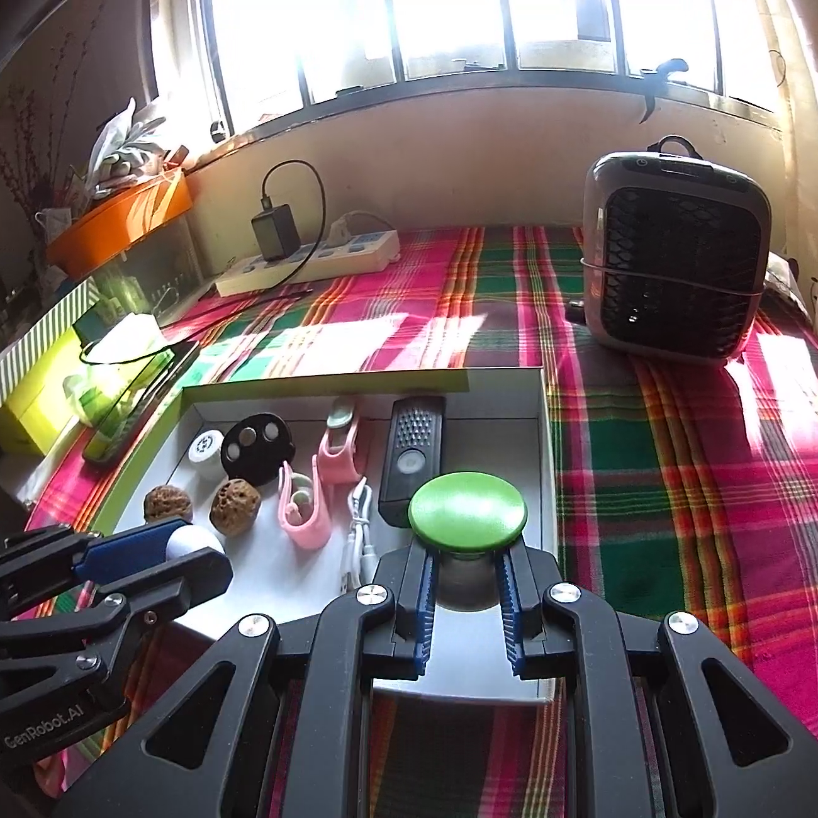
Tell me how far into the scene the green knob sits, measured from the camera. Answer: About 4.1 in.
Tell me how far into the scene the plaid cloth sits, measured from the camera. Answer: About 6.2 in.
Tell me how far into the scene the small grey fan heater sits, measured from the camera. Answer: About 6.7 in.
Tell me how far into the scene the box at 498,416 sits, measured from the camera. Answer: About 8.2 in.
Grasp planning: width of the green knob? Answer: It's about 1.3 in across.
